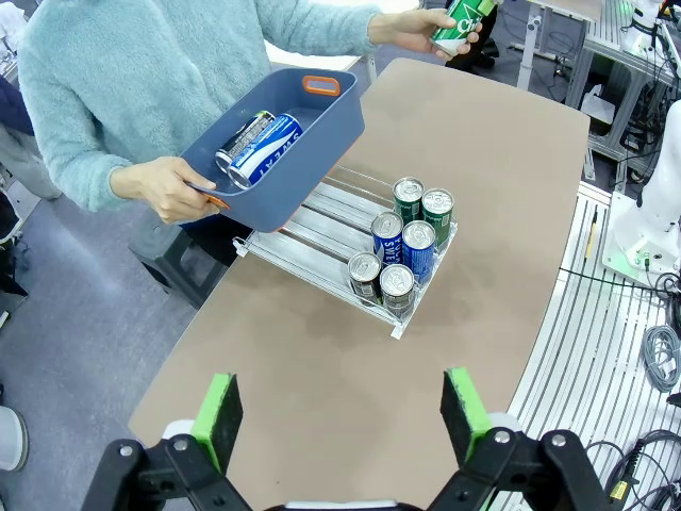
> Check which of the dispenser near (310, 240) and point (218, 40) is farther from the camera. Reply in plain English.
The dispenser near (310, 240).
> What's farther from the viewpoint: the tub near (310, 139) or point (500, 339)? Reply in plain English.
Point (500, 339) is further away.
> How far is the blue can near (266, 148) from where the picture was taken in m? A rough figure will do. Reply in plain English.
Around 0.56 m.
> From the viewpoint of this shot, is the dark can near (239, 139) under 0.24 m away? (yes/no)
no
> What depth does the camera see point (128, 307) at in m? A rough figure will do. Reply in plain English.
It's roughly 1.81 m from the lens.
